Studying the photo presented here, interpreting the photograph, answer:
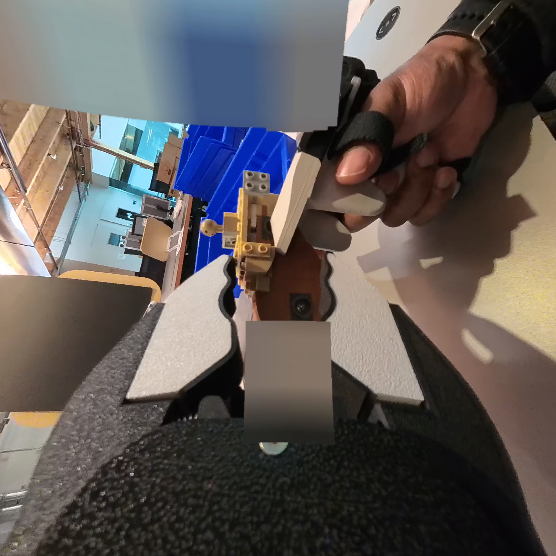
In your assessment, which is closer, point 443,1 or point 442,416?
point 442,416

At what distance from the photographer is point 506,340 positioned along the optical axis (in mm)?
159

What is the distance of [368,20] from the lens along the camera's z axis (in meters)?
0.35

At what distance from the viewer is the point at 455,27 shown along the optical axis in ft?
0.53

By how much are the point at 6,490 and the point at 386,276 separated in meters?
8.30

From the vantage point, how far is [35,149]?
483.0cm

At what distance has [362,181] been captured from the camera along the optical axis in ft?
0.44

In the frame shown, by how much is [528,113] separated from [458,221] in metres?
0.08

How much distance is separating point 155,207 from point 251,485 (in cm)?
333.0

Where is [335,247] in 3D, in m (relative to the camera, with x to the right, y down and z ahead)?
(0.044, -0.023, 0.183)

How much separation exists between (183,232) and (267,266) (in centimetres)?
201.7

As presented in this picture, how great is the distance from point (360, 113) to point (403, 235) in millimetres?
138

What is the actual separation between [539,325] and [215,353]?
0.20 meters

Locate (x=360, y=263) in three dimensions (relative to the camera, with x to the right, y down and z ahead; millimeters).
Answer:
(94, -17, 273)

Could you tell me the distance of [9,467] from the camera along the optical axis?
4.87 m

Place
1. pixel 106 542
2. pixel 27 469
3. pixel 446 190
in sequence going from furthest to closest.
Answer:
pixel 27 469 → pixel 446 190 → pixel 106 542

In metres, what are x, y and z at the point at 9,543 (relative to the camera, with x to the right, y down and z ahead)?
(-0.045, 0.044, 0.040)

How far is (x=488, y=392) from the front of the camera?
0.16m

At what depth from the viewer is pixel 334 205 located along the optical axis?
134mm

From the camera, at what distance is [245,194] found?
139mm

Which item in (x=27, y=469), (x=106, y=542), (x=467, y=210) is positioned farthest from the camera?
(x=27, y=469)

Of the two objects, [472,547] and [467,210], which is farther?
[467,210]
